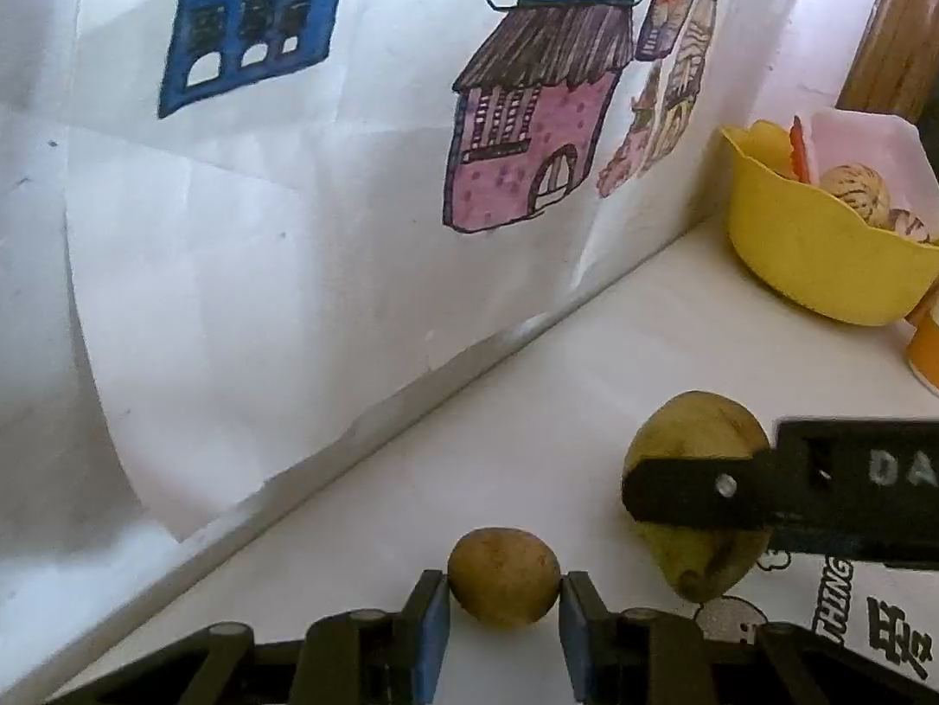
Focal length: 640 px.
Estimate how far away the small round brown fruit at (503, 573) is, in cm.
15.7
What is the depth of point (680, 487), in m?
0.160
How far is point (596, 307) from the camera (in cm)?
33.9
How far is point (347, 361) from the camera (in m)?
0.151
